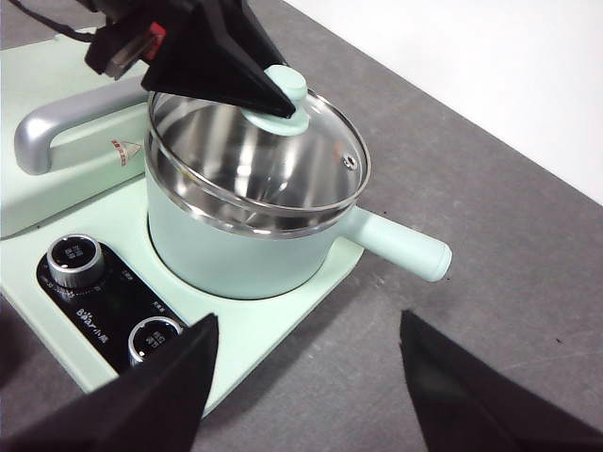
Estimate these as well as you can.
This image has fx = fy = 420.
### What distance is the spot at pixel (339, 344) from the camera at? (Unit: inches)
~15 in

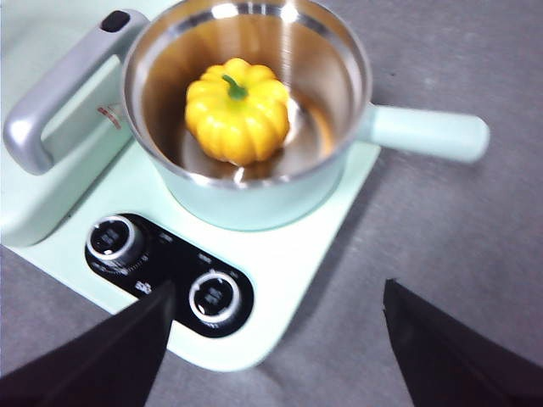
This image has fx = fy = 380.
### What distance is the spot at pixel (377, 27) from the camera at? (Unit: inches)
~18 in

